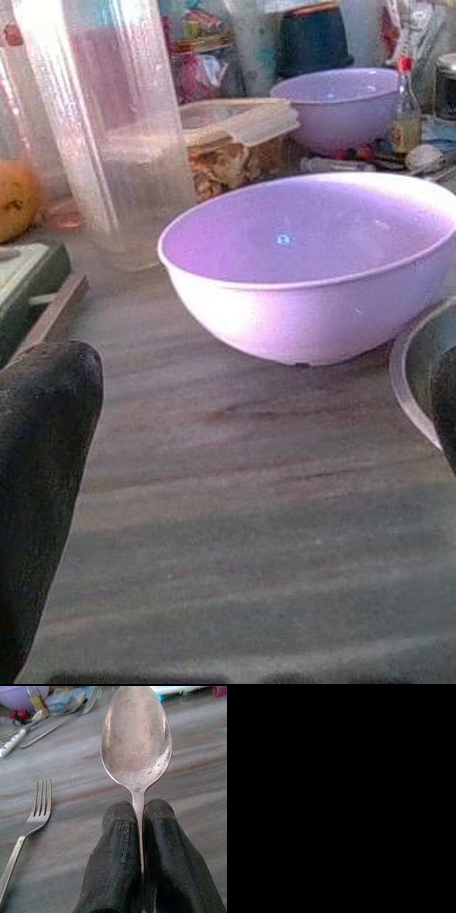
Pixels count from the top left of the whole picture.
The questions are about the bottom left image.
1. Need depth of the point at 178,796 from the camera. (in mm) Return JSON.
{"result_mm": 160}
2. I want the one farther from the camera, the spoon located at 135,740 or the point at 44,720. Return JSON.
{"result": "point at 44,720"}
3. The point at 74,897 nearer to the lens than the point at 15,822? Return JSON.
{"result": true}
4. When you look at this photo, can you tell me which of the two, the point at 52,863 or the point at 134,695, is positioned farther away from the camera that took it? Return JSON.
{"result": "point at 52,863"}
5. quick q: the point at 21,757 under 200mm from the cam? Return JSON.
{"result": false}
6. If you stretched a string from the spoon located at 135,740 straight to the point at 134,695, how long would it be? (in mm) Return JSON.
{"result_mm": 26}
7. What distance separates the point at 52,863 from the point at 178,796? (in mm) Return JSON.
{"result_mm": 107}
